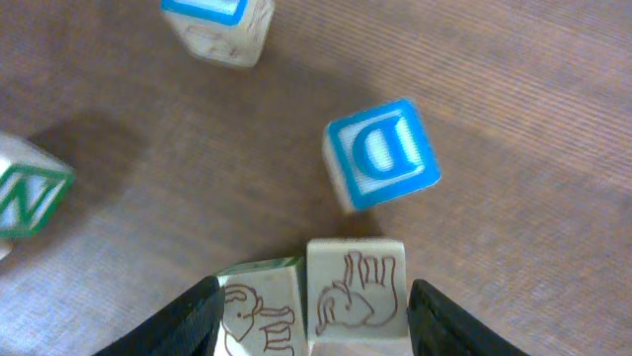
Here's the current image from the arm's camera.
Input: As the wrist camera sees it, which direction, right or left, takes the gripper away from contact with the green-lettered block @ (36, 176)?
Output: right
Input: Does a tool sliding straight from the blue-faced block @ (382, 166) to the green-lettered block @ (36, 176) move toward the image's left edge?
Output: yes
